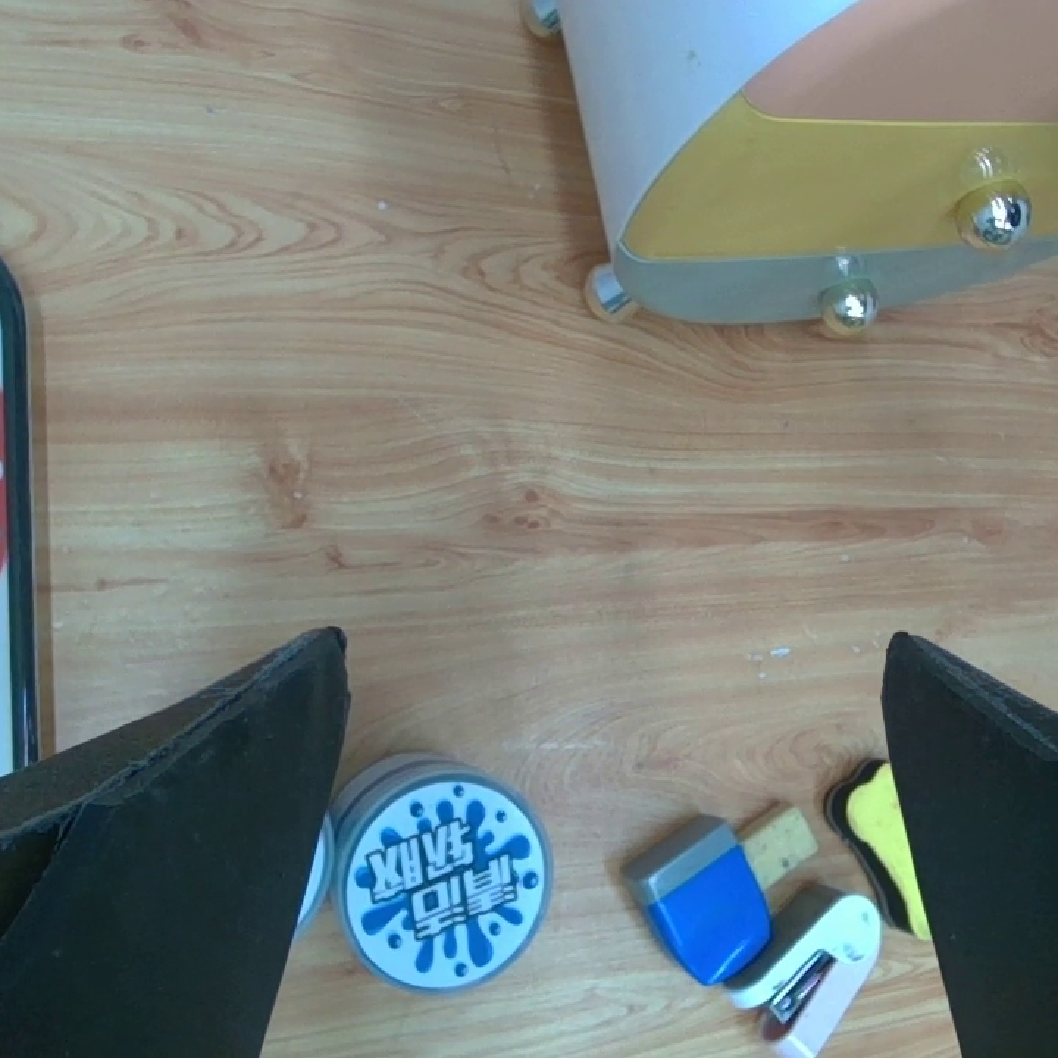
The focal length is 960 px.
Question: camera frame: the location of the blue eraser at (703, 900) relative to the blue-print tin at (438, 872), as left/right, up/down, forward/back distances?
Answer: 8.4 centimetres to the right, 3.8 centimetres down, 7.9 centimetres forward

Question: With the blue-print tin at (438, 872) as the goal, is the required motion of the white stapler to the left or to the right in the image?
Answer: Left

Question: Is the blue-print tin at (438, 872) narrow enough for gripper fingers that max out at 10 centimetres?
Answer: Yep

